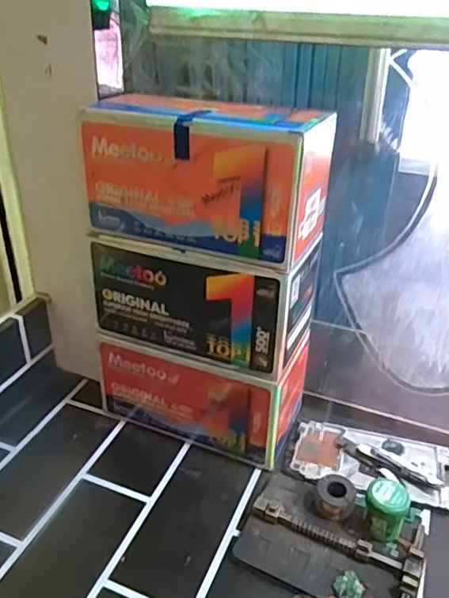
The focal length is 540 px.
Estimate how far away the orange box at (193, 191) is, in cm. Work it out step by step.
Endpoints: (82, 165), (328, 188)
Actual span ≈ 19.1 cm
Apparent span = √((328 - 82)² + (188 - 165)²) = 247 px
Distance from the camera = focal length · actual span / apparent span = 540 · 19.1 / 247 = 41.8 cm
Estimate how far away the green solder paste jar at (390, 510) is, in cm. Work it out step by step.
Endpoints: (388, 478), (388, 543)
Actual span ≈ 4.9 cm
Apparent span = 543 - 478 = 65 px
Distance from the camera = focal length · actual span / apparent span = 540 · 4.9 / 65 = 40.7 cm
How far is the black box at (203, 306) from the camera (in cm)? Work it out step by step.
Endpoints: (94, 299), (313, 305)
Actual span ≈ 18.9 cm
Apparent span = √((313 - 94)² + (305 - 299)²) = 219 px
Distance from the camera = focal length · actual span / apparent span = 540 · 18.9 / 219 = 46.6 cm
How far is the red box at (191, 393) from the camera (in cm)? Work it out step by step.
Endpoints: (101, 393), (303, 391)
Actual span ≈ 19.1 cm
Apparent span = √((303 - 101)² + (393 - 391)²) = 202 px
Distance from the camera = focal length · actual span / apparent span = 540 · 19.1 / 202 = 51.1 cm
